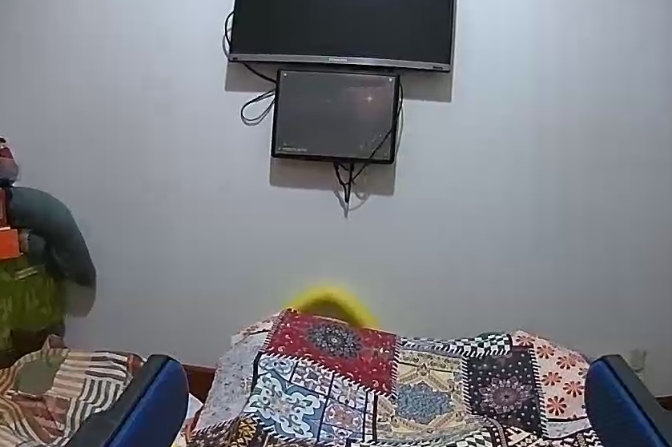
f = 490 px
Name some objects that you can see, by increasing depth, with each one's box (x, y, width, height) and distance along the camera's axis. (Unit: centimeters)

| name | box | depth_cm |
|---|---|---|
| small black monitor | [272, 69, 128, 95] | 152.8 |
| yellow chair | [289, 285, 89, 44] | 164.9 |

